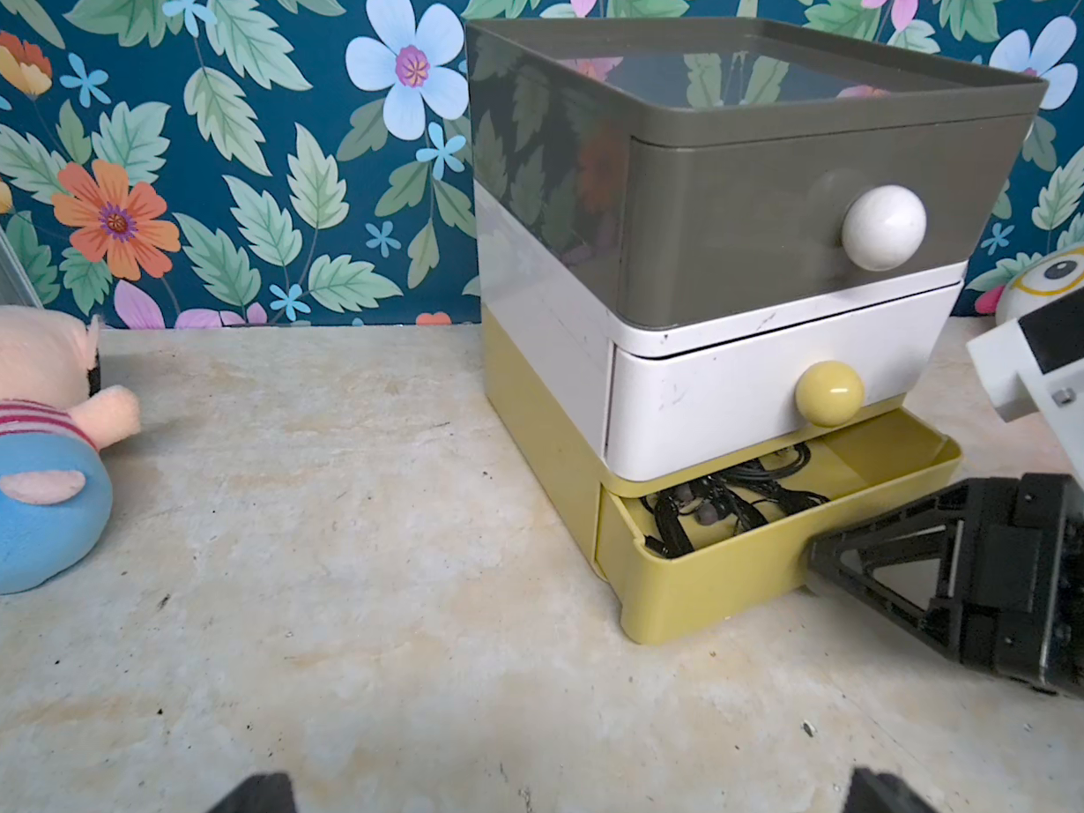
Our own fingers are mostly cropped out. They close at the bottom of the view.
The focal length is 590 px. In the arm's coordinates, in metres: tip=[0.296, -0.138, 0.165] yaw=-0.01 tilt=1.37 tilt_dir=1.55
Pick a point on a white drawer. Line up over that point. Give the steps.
White drawer: at (694, 407)
Where the gripper would land: below the image
Error right in the image ~ 0.051 m
Error up in the image ~ 0.170 m
Image right, in the arm's axes = (cos(yaw), sin(yaw)) = (cos(-0.01), sin(-0.01)) = (1.000, -0.010)
Image up, in the arm's axes = (-sin(yaw), cos(yaw)) = (0.010, 1.000)
Move = error right * image right + error up * image up = 0.051 * (1.000, -0.010) + 0.170 * (0.010, 1.000) = (0.053, 0.169) m
New position = tip + move = (0.296, -0.138) + (0.053, 0.169) = (0.349, 0.031) m
Length of the move = sqrt(0.053**2 + 0.169**2) = 0.177 m
Already lined up (within 0.02 m)? 0.177 >= 0.02, so no
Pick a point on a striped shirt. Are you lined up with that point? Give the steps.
Striped shirt: at (1, 418)
Where the gripper would land: below the image
Error right in the image ~ -0.274 m
Error up in the image ~ 0.193 m
Image right, in the arm's axes = (cos(yaw), sin(yaw)) = (cos(-0.01), sin(-0.01)) = (1.000, -0.010)
Image up, in the arm's axes = (-sin(yaw), cos(yaw)) = (0.010, 1.000)
Move = error right * image right + error up * image up = -0.274 * (1.000, -0.010) + 0.193 * (0.010, 1.000) = (-0.272, 0.196) m
New position = tip + move = (0.296, -0.138) + (-0.272, 0.196) = (0.024, 0.058) m
Length of the move = sqrt((-0.272)**2 + 0.196**2) = 0.335 m
Lined up (within 0.02 m)? 0.335 >= 0.02, so no
